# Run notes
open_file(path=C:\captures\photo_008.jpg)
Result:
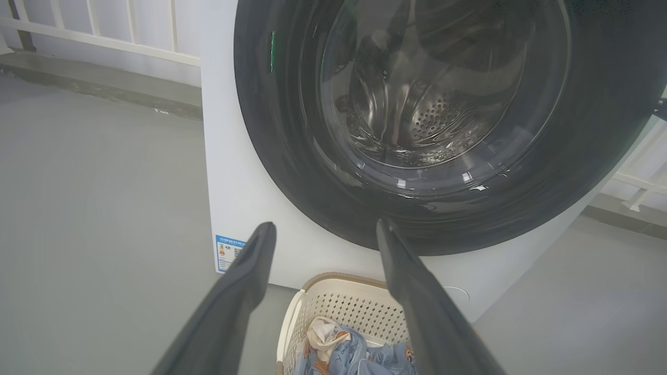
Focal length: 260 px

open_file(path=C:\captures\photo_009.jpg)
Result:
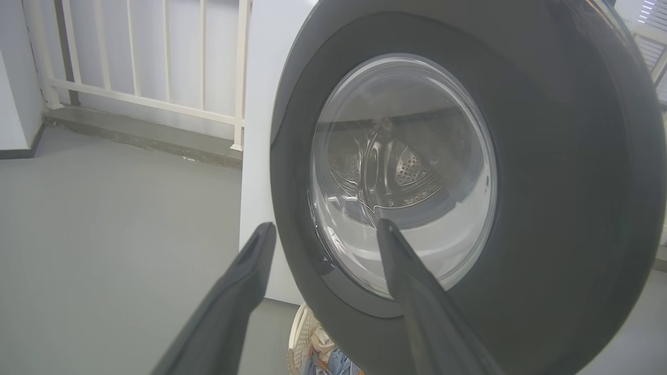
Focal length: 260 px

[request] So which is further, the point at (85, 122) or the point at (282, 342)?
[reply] The point at (85, 122) is more distant.
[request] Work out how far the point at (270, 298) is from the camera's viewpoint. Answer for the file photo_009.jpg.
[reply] 691 mm.
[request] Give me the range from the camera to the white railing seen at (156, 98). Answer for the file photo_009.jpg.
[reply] 1435 mm, roughly.
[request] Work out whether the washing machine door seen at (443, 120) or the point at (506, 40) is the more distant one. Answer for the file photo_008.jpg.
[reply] It would be the washing machine door seen at (443, 120).
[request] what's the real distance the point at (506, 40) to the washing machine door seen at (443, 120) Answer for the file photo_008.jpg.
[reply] The distance is about 120 mm.
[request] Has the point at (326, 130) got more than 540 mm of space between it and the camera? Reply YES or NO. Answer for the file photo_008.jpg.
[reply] NO.
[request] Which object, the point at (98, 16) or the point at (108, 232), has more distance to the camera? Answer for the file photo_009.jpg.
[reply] My answer is the point at (98, 16).
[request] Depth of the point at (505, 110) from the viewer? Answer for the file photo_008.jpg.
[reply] Looks like 358 mm.
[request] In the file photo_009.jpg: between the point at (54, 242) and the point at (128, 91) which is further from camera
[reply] That would be the point at (128, 91).
